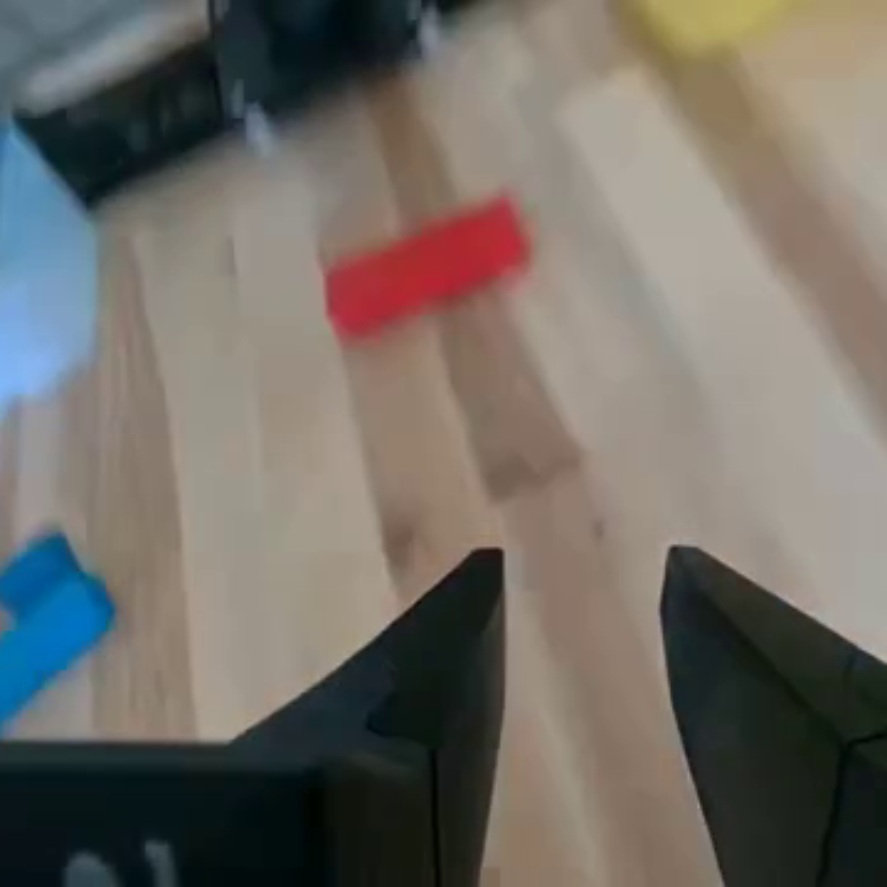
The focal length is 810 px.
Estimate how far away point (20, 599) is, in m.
0.337
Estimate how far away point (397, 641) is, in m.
0.077
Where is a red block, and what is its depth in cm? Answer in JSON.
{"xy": [388, 284], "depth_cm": 35.1}
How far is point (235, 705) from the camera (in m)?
0.294
